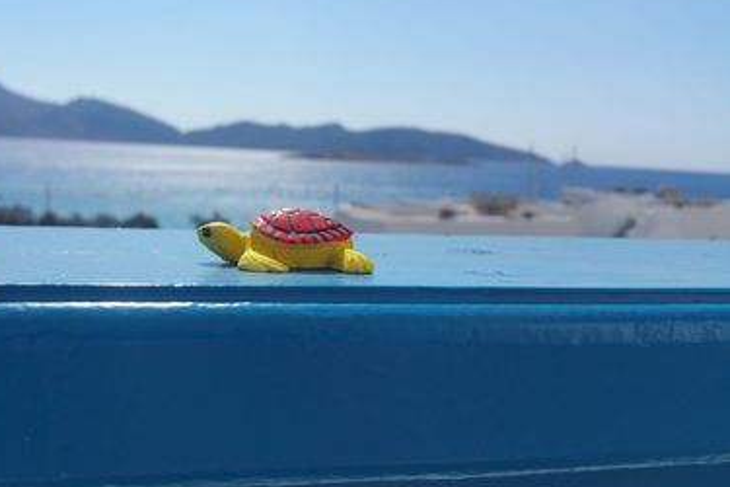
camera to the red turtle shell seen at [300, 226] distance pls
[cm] Maybe 34.5 cm.
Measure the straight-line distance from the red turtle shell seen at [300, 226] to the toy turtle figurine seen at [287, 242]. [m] Close to 0.007 m.
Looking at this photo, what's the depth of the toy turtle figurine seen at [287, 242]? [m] 0.340 m or so.
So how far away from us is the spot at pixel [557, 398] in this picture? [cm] The depth is 31.4 cm.
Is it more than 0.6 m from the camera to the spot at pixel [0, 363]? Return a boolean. False
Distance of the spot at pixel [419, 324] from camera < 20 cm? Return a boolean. False
